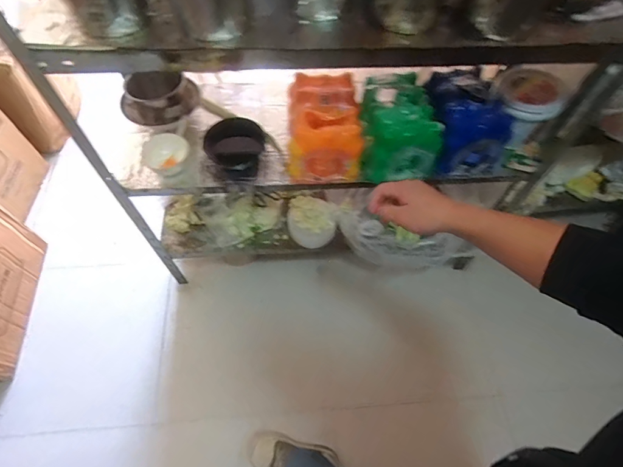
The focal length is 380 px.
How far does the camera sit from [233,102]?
1081 millimetres

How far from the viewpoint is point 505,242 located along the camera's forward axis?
46.9 centimetres

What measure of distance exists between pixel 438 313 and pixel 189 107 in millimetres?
1109

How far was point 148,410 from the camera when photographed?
4.620 feet

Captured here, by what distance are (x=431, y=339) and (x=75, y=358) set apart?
4.352ft

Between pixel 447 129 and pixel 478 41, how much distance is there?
22.9 cm

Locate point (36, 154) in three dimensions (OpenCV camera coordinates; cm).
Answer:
(-120.8, -34.9, 165.7)

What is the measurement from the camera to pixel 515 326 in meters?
1.293

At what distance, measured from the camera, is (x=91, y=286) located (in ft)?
4.911

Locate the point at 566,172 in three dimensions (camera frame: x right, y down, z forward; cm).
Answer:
(91.6, -21.8, 135.5)

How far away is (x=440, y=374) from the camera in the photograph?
1.352 metres

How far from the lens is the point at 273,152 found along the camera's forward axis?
1.037 meters

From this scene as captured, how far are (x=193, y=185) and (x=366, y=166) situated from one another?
45.1cm

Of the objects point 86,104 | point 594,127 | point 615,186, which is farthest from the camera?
point 86,104

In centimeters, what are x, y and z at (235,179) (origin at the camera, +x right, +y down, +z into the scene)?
(-20.2, -14.3, 100.3)

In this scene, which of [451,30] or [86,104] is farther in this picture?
[86,104]

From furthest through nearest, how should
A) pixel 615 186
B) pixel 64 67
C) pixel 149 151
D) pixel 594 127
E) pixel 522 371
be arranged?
pixel 615 186
pixel 522 371
pixel 594 127
pixel 149 151
pixel 64 67

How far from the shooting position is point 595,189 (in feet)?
4.602

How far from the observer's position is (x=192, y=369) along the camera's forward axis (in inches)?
50.33

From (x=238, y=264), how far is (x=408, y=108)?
3.086 ft

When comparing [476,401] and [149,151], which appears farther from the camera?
[476,401]

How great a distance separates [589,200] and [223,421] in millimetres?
1534

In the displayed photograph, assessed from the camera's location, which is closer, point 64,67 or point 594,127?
point 64,67
